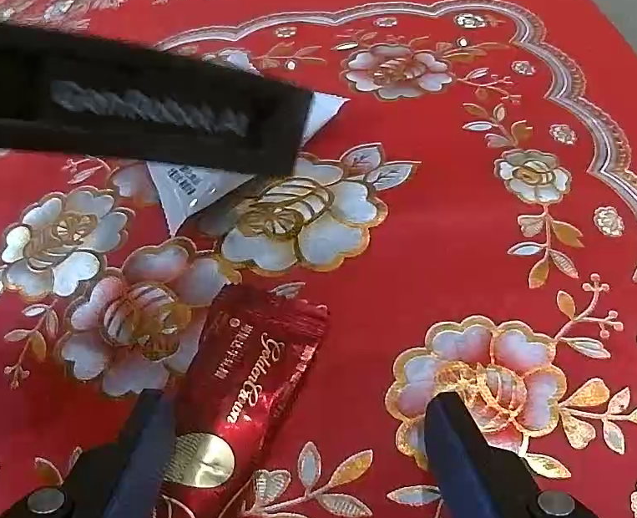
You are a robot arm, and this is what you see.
### From the camera, how far is the surface at 292,246? Tell me briefly.
Somewhere near 16.4 centimetres.

### Where along the depth axis is the surface at 248,22, counting from the camera? Tell me briefly.
I'd estimate 25.6 centimetres.

### At what distance from the camera does the surface at 584,65 appear? Tell me briefly.
Approximately 20.6 centimetres.

### I'd like the distance from the camera to the surface at 514,421. Tell me briefly.
It's roughly 12.2 centimetres from the lens.

